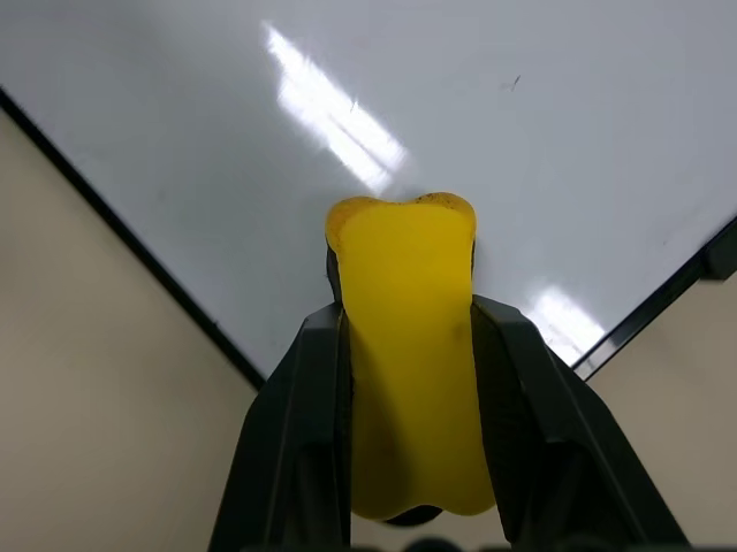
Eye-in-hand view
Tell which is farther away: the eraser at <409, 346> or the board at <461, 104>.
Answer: The board.
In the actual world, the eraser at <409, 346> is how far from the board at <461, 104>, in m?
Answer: 0.072m.
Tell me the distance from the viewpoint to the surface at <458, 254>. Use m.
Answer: 0.097m.
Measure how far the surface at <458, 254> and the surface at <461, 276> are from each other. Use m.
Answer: 0.005m.
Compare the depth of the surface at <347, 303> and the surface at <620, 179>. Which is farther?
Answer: The surface at <620, 179>.
